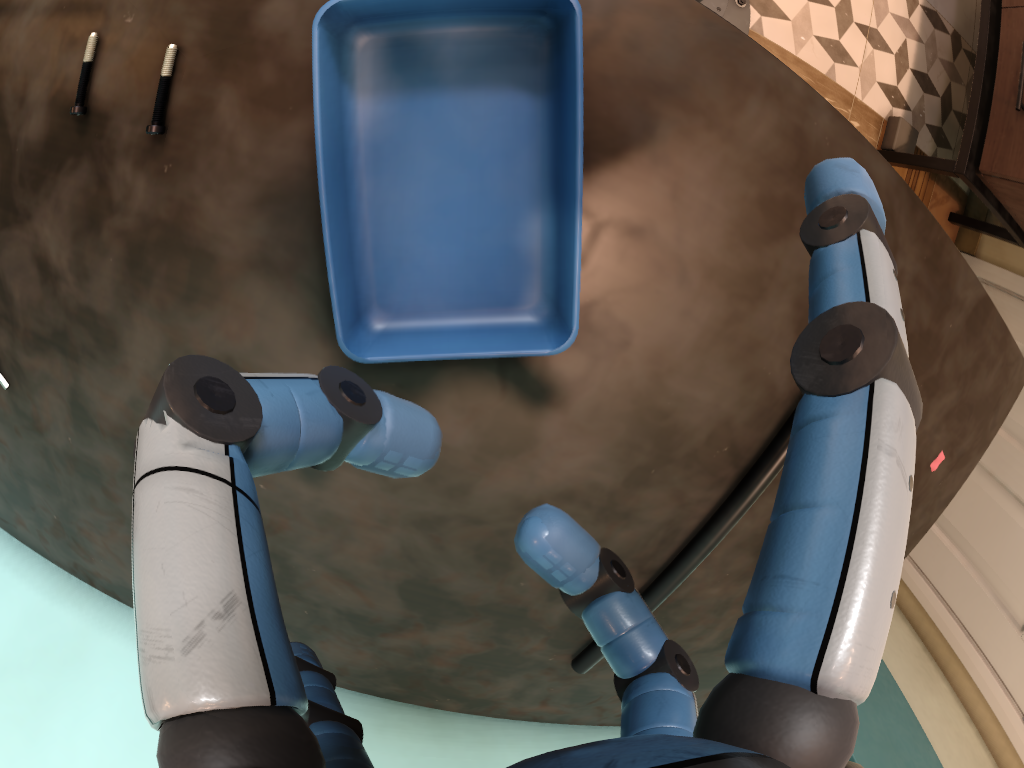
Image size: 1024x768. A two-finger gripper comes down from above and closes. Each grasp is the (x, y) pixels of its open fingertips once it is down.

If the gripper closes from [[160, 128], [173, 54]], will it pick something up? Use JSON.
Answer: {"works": false, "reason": "too_narrow"}

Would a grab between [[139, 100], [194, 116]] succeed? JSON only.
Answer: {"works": true}

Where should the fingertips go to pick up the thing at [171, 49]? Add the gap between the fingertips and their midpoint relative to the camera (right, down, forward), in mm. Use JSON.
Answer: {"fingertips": [[130, 98], [203, 94]], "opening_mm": 46, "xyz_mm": [-161, -133, 152]}

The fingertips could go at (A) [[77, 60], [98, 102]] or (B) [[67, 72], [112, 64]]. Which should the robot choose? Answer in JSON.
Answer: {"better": "B", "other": "slips"}

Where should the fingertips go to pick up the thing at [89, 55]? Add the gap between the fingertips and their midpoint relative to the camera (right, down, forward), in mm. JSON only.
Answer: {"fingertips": [[68, 81], [107, 80]], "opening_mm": 34, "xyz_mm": [-215, -154, 138]}

